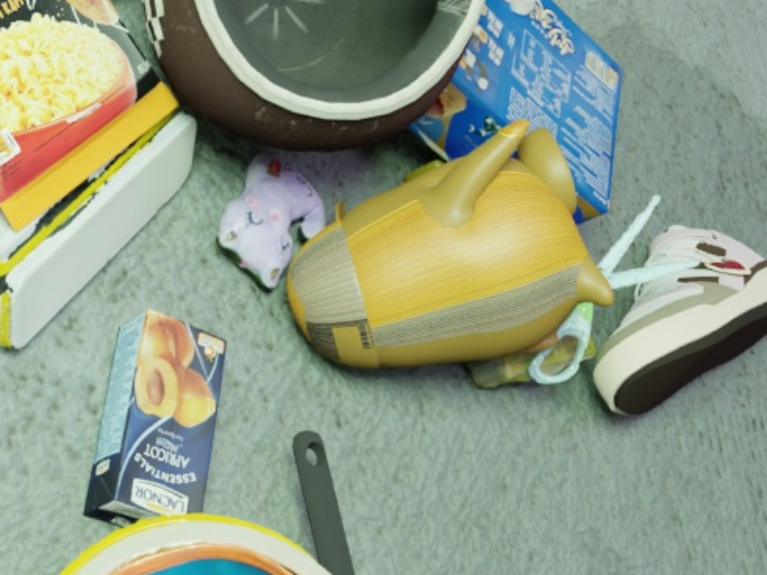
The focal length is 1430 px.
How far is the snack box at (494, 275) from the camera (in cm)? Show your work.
Opposite edges: (488, 147), (489, 388)
True span ~ 18.8 cm
Span in the image = sqrt((489 - 488)**2 + (388 - 147)**2) = 241 px
Distance from the camera = focal length * true span / span in the image = 1430 * 18.8 / 241 = 111.6 cm
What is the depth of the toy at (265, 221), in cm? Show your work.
Opposite edges: (304, 176), (237, 262)
True span ~ 7.6 cm
Span in the image = sqrt((304 - 237)**2 + (262 - 176)**2) = 109 px
Distance from the camera = focal length * true span / span in the image = 1430 * 7.6 / 109 = 99.7 cm
